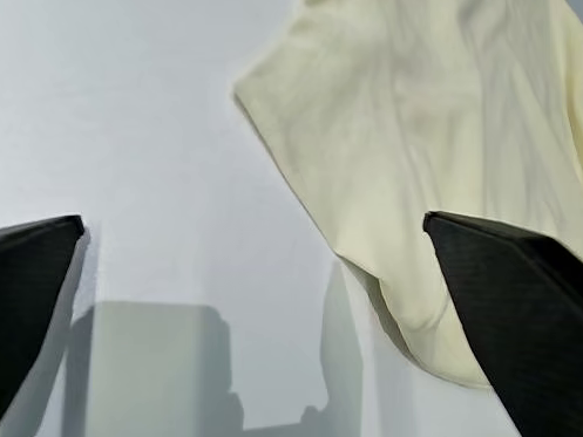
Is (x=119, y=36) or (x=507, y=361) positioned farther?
(x=119, y=36)

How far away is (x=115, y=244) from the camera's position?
0.360 feet

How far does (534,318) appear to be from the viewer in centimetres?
6.4

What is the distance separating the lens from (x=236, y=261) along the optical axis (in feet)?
0.419

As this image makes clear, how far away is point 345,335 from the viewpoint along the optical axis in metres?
0.147

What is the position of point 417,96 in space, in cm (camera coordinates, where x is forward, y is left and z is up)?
(20.6, -7.2, 7.0)

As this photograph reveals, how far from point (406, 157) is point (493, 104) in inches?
4.57

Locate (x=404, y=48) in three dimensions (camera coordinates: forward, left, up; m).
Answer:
(0.209, -0.065, 0.099)

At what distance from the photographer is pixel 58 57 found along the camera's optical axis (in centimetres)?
11.5

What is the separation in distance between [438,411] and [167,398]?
4.94 inches

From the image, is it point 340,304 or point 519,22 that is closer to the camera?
point 340,304

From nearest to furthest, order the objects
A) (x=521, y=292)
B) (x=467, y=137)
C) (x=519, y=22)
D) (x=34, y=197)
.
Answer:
1. (x=521, y=292)
2. (x=34, y=197)
3. (x=467, y=137)
4. (x=519, y=22)

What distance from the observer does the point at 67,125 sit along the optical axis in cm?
11.1

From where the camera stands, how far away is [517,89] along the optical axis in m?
0.284

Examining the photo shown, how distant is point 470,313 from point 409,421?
0.099 metres

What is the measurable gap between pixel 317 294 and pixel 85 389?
0.275 feet

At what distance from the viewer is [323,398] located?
0.135 meters

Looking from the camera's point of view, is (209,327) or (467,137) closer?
(209,327)

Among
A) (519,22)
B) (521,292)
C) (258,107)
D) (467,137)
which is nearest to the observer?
(521,292)

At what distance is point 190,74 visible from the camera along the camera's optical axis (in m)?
0.136

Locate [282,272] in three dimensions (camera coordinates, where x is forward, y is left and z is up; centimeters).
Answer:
(13.7, 0.4, -2.1)

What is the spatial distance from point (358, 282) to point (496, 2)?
0.948 ft

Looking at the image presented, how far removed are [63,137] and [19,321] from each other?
60 millimetres
